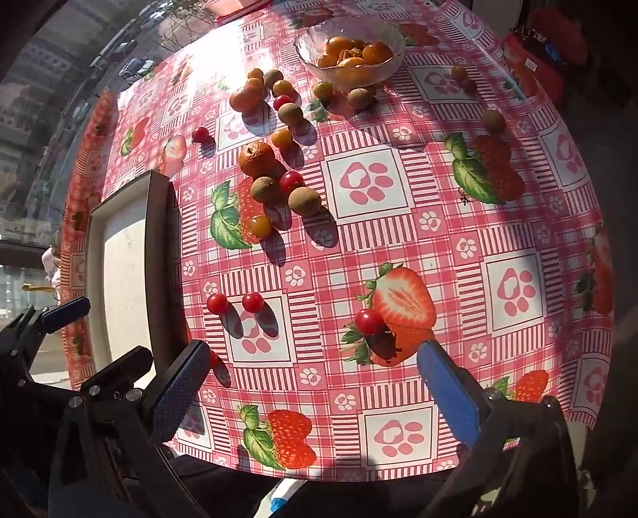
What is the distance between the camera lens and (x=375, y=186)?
207mm

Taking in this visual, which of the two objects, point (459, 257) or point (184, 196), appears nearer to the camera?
point (459, 257)

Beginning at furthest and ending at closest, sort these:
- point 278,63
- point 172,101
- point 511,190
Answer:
1. point 172,101
2. point 278,63
3. point 511,190

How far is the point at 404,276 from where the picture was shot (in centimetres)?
19.7

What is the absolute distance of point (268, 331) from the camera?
0.740 ft

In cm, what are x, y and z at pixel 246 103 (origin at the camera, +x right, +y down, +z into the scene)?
(-7.8, -19.8, 23.0)

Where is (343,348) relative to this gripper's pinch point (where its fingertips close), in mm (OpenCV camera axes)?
(26, 30, 77)

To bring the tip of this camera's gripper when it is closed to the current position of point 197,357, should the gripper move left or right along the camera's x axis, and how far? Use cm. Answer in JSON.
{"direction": "left", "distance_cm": 5.2}

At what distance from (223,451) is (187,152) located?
1.290ft

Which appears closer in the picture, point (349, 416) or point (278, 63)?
point (349, 416)

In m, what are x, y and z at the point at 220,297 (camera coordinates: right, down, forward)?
(-0.090, 0.025, 0.226)

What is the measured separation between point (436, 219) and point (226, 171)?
0.225m

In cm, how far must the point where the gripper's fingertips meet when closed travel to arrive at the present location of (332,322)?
8.3

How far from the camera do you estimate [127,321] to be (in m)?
0.281

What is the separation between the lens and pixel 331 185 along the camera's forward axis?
21.8 cm

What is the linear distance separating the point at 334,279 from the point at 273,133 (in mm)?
174

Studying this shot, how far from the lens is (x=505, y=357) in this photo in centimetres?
16.5

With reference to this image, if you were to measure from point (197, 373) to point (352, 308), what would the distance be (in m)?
0.143

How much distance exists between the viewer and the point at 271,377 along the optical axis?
0.221 meters

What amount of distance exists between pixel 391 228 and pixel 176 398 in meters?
0.196

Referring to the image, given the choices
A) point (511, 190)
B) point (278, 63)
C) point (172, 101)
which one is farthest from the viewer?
point (172, 101)

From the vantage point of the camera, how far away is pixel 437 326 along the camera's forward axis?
18.7cm

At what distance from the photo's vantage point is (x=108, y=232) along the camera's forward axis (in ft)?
1.018

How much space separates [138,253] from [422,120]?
0.387 meters

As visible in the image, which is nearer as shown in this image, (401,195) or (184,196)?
(401,195)

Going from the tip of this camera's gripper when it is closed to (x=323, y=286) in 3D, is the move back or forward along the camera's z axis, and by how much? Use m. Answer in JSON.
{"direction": "forward", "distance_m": 0.085}

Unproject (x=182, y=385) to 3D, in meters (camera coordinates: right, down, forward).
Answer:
(-0.051, 0.044, 0.078)
